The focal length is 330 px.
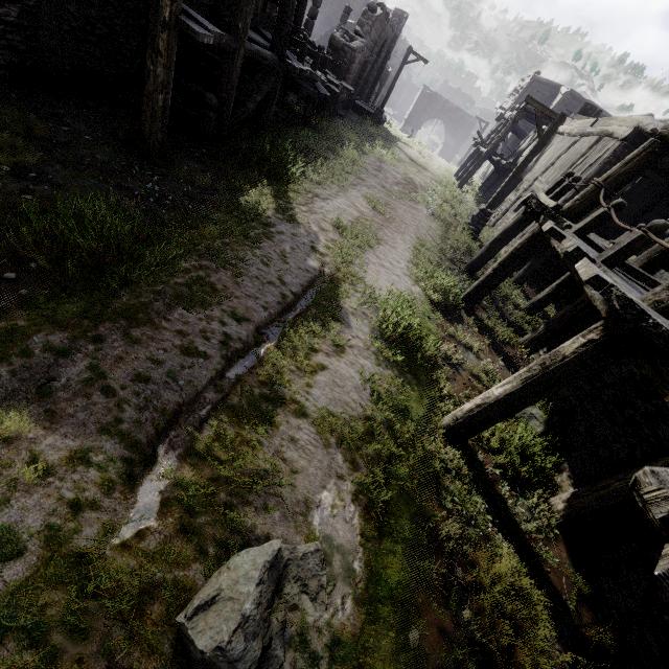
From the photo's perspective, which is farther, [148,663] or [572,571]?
[572,571]

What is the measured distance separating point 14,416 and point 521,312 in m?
11.2

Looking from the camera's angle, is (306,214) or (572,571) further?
(306,214)

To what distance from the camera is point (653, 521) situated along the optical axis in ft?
7.47

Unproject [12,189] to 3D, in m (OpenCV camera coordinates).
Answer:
(-4.28, -1.92, 4.44)

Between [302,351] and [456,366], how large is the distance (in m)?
3.55

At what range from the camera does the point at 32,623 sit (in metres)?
2.01

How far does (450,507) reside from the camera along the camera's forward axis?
428 cm

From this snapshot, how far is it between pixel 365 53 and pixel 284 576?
80.3 ft

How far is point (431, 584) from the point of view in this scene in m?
3.46

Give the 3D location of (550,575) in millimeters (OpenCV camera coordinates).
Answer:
(2750, 3070, 4262)

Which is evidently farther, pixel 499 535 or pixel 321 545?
pixel 499 535

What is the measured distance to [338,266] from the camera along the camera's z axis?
682cm

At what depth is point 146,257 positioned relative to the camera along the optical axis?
4.18 m

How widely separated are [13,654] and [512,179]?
1568 centimetres

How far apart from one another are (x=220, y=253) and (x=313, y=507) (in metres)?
3.83

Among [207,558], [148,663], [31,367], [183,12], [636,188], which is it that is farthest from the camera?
[636,188]

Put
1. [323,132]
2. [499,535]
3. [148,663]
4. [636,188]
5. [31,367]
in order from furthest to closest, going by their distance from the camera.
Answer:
[323,132]
[636,188]
[499,535]
[31,367]
[148,663]

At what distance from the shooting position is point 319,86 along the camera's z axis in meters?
12.3

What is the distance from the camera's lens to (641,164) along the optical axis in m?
6.12

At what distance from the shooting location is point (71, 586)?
2141 millimetres

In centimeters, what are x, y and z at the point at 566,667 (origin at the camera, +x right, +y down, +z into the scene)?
(245, 352, 354)

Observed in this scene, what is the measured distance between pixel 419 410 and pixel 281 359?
7.87 ft
